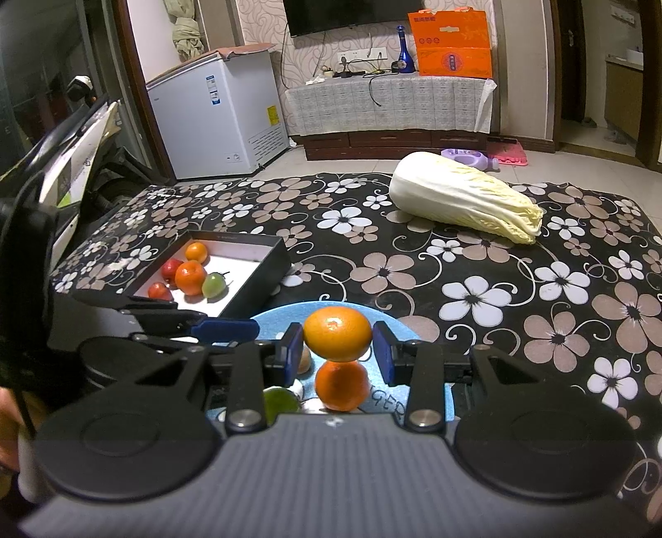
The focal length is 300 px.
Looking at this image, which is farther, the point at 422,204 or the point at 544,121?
the point at 544,121

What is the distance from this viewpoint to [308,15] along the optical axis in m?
1.62

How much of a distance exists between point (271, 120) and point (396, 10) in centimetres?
117.5

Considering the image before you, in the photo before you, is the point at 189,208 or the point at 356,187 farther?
the point at 189,208

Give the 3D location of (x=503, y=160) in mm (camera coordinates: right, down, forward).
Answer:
(957, -537, 1518)

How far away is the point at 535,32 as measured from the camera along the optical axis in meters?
1.20

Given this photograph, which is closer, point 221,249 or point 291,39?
point 221,249

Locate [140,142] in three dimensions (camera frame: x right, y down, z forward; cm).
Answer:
(-153.3, -87.9, 193.6)

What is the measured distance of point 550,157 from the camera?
5.201ft

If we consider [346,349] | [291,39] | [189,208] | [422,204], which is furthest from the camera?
[291,39]

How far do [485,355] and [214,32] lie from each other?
2738 mm

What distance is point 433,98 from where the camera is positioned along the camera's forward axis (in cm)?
143.7

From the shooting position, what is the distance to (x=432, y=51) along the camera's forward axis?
1300mm

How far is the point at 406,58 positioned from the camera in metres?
1.56

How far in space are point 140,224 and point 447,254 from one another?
0.61m

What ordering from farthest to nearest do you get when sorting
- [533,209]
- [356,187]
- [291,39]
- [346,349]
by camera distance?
[291,39], [356,187], [533,209], [346,349]

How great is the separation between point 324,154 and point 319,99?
14.79 inches

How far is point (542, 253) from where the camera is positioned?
12.14 inches

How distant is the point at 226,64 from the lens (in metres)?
1.51

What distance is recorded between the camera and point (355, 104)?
5.324 ft

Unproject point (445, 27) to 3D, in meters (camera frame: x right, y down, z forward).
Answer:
(0.550, -1.139, 1.163)

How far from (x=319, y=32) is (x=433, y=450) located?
2.32m

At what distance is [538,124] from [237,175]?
6.808 ft
